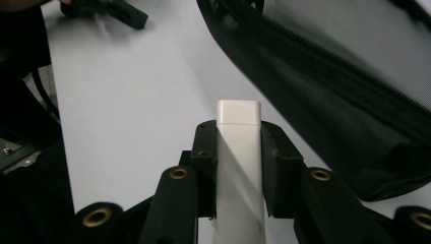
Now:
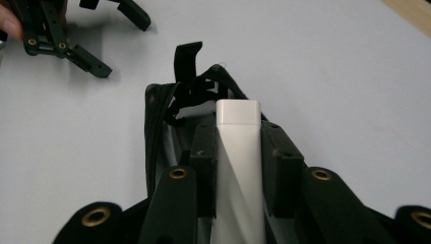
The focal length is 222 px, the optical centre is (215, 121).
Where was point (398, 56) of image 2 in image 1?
out of view
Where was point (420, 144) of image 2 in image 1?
out of view
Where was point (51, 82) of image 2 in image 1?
[96, 46]
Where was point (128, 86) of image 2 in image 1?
[165, 28]
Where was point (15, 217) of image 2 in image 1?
[109, 139]
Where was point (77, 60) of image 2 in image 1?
[117, 12]
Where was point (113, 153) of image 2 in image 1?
[173, 74]
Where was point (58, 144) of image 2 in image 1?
[122, 83]
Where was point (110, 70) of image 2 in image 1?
[146, 16]
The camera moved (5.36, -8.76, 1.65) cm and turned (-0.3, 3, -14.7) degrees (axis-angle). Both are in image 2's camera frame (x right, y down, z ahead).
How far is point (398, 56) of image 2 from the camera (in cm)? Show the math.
Same point in image 1: out of view, so can't triangulate
Depth ~ 25.8 cm
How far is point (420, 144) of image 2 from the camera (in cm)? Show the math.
Same point in image 1: out of view, so can't triangulate
Depth ~ 20.0 cm
